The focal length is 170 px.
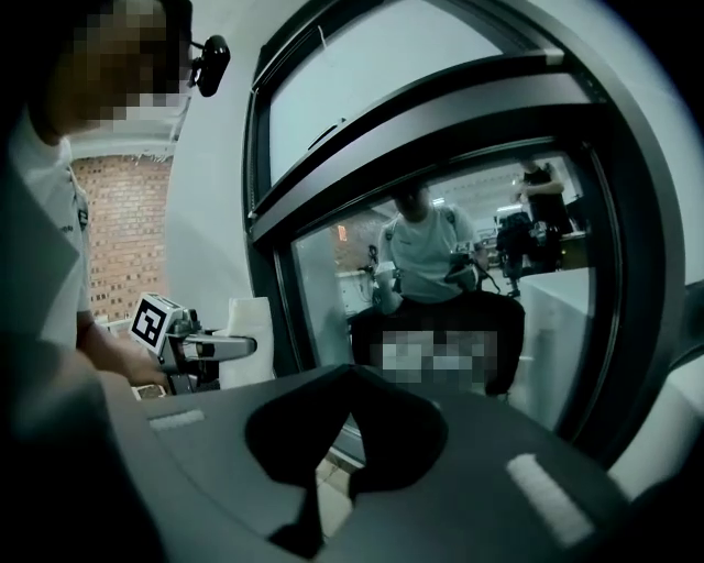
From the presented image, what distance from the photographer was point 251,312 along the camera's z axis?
0.219 m

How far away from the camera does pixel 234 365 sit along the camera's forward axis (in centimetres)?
19.1

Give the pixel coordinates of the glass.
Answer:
(435, 276)
